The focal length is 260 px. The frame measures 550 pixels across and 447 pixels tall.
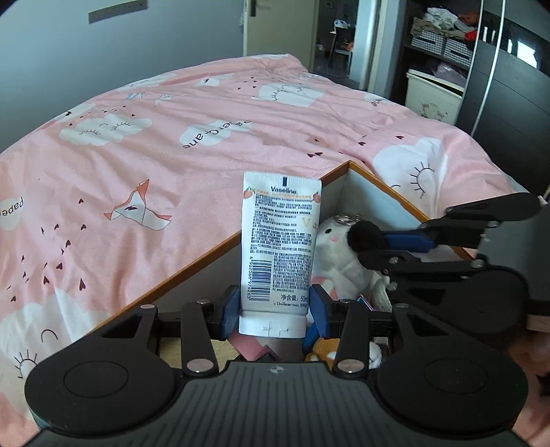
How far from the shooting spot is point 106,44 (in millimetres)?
1116

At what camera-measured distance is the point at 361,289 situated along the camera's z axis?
0.215m

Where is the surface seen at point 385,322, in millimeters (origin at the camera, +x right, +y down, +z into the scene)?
(43, 36, 89)

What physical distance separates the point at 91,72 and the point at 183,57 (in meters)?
0.715

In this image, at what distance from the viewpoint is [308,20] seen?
71.13 inches

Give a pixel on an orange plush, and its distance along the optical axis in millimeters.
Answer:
(325,350), 179 millimeters

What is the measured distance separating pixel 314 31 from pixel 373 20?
1.057 meters

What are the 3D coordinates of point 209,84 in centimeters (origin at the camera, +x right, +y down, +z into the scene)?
(-24.9, -54.4, 83.0)

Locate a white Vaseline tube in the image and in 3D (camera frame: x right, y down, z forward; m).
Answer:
(280, 240), at (0.003, 0.007, 0.157)

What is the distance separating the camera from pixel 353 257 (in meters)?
0.211

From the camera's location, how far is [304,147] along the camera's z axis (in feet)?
1.455

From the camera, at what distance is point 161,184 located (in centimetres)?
37.5

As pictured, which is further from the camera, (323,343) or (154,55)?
(154,55)

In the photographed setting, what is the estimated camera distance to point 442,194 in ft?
1.034

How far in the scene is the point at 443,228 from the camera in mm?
157

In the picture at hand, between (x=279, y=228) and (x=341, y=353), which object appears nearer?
(x=341, y=353)

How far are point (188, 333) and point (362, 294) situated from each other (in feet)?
0.587

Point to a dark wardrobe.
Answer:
(508,86)

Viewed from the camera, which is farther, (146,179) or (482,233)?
(146,179)

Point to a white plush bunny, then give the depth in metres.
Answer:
(340, 264), 0.215 metres

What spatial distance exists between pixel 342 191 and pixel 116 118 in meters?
0.619

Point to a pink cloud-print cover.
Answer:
(154, 165)

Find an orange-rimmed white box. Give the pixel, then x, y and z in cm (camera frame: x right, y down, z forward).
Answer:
(208, 256), at (-4.6, 1.9, 17.0)
